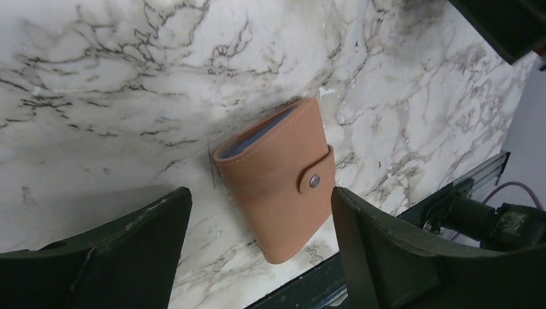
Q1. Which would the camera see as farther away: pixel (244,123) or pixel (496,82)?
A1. pixel (496,82)

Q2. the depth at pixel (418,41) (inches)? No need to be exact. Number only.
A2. 10

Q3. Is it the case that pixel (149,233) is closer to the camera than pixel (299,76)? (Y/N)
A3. Y.

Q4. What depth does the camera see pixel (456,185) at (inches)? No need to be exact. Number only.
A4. 19

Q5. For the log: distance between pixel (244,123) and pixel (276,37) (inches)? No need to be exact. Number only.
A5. 2

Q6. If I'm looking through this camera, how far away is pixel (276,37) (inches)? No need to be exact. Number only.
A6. 6

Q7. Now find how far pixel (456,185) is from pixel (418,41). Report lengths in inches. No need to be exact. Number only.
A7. 13

